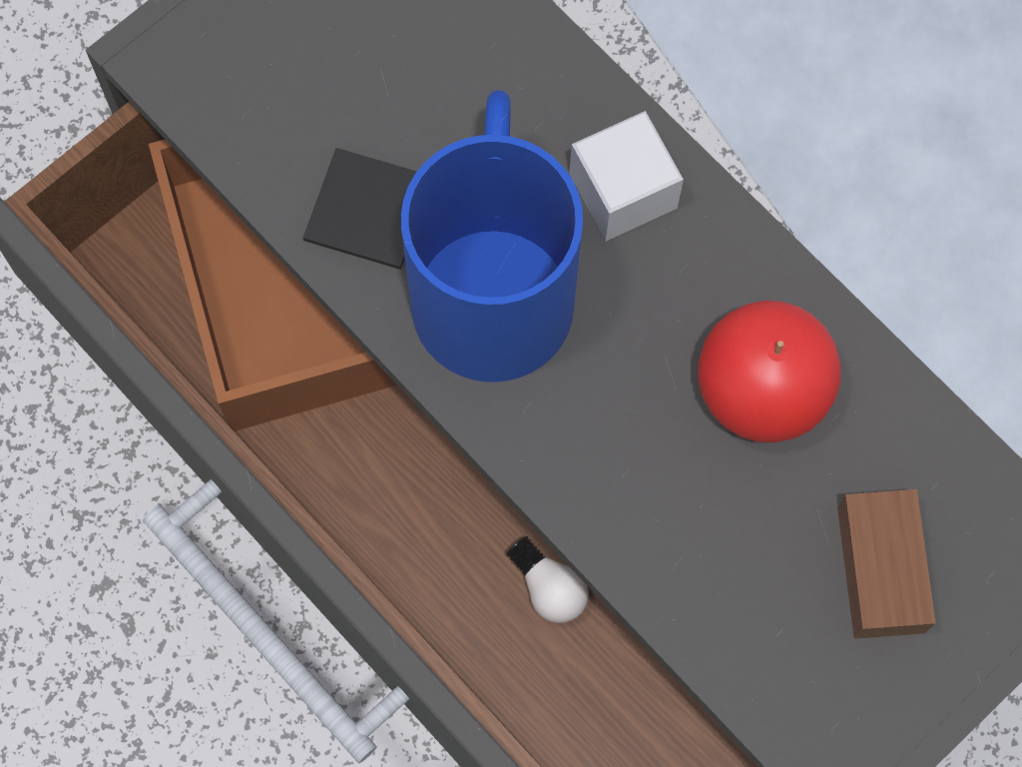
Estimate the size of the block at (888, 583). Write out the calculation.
True size ≈ 6.0 cm
Edge pixels: (877, 492), (895, 635)
Size in pixels = √((895 - 877)² + (635 - 492)²) = 144 px
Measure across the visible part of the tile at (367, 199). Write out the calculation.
True size ≈ 4.5 cm
Edge pixels: (351, 254), (379, 161)
Size in pixels = √((379 - 351)² + (254 - 161)²) = 97 px
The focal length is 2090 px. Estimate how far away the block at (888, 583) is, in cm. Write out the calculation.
Distance from the camera = focal length · true size / size in pixels = 2090 · 6.0 / 144 = 87.1 cm
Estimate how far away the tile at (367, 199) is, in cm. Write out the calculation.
Distance from the camera = focal length · true size / size in pixels = 2090 · 4.5 / 97 = 97.0 cm
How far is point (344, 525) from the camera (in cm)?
100.5
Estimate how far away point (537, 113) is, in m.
0.95
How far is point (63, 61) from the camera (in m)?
1.21
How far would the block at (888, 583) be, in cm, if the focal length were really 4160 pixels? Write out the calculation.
Distance from the camera = focal length · true size / size in pixels = 4160 · 6.0 / 144 = 173.3 cm
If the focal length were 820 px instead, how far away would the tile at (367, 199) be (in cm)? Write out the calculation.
Distance from the camera = focal length · true size / size in pixels = 820 · 4.5 / 97 = 38.0 cm
